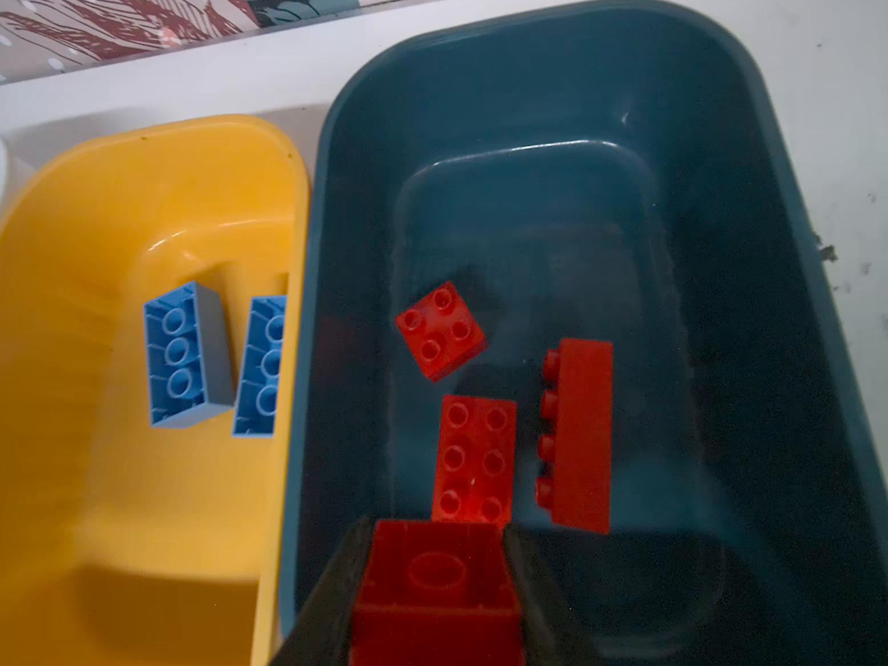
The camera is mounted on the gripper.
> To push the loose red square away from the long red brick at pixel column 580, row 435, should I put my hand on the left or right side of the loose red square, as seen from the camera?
Right.
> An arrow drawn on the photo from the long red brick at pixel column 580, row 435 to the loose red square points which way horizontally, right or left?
Left.
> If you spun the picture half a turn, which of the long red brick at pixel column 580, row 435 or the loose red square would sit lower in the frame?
The loose red square.
